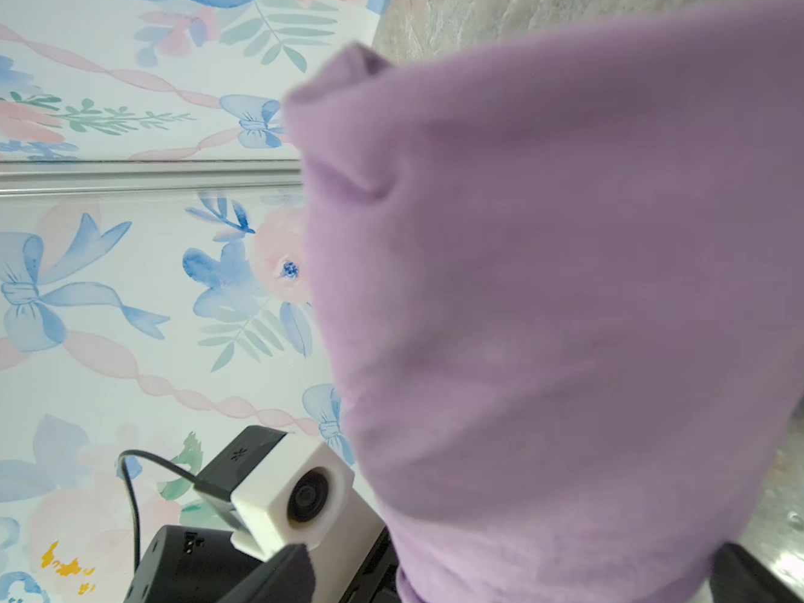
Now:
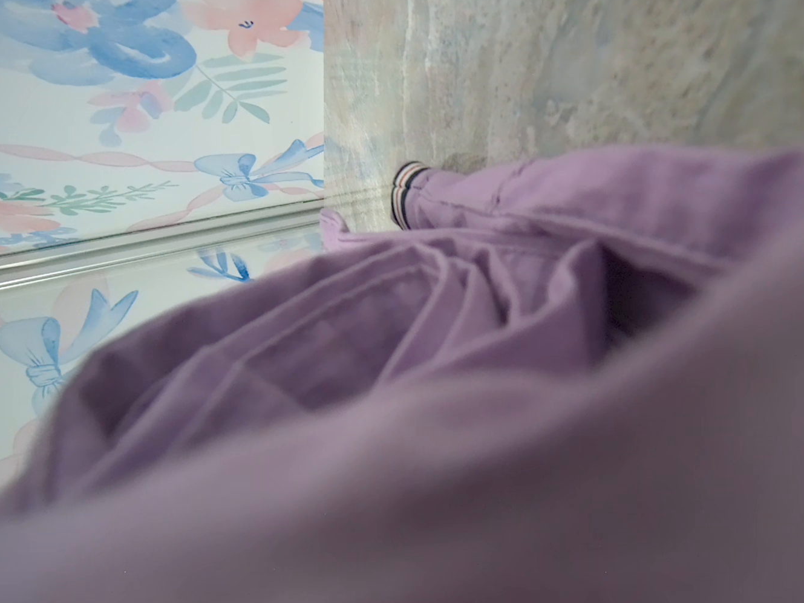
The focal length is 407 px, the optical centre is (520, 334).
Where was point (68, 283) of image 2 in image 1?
[58, 202]
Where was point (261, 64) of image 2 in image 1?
[316, 12]
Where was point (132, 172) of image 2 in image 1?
[156, 97]
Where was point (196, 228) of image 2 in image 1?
[201, 168]
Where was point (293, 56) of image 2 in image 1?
[347, 11]
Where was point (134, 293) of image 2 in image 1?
[127, 224]
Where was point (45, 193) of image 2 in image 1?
[61, 103]
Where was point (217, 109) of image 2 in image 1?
[260, 49]
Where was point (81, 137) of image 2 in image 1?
[119, 51]
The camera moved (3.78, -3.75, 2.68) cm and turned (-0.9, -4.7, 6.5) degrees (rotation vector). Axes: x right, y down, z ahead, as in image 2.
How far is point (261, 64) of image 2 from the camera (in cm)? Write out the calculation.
In image 1: (316, 12)
Lens distortion: small, but non-square pixels can throw off triangulation
Estimated depth ≈ 33.6 cm
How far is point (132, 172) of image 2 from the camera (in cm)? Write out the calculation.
In image 1: (156, 97)
Lens distortion: small, but non-square pixels can throw off triangulation
Estimated depth ≈ 42.4 cm
